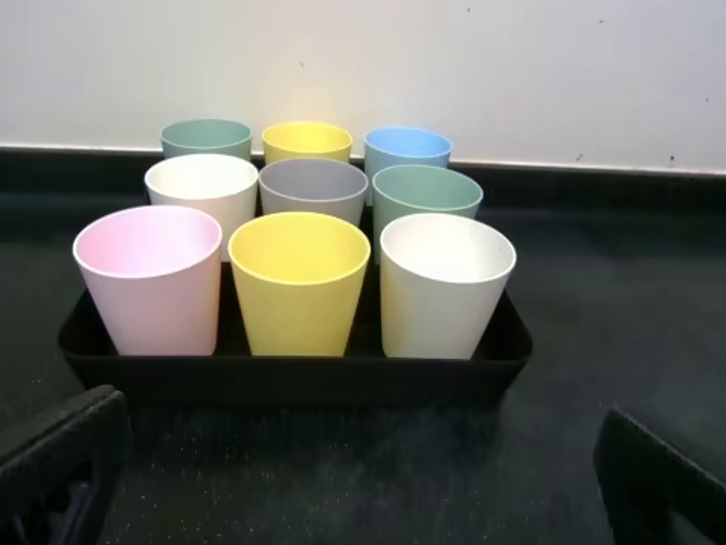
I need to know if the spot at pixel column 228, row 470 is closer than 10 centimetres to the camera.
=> no
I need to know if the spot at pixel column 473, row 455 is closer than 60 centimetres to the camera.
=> yes
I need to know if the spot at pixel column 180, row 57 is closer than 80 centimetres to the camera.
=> yes
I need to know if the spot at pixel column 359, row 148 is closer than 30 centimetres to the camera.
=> no
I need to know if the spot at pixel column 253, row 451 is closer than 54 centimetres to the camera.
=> yes
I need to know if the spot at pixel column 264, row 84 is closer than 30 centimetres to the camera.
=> no
